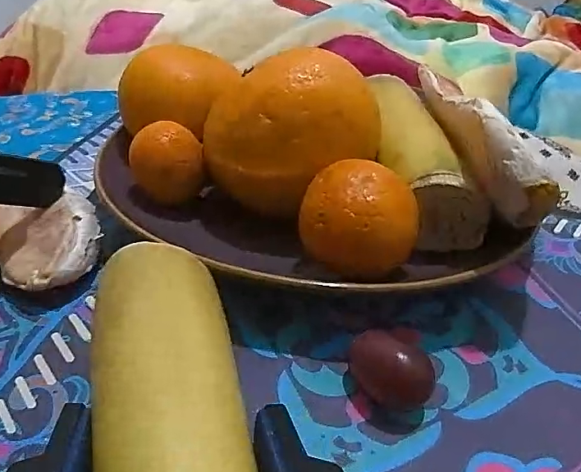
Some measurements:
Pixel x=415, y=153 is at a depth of 17 cm.
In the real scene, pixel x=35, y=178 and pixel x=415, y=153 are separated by 14 cm, point to point.
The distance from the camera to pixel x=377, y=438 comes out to 13 cm.
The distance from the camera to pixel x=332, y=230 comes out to 15 cm.
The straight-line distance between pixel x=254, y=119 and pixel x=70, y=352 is 10 cm.
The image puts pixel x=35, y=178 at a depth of 17 cm.
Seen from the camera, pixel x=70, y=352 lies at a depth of 14 cm.
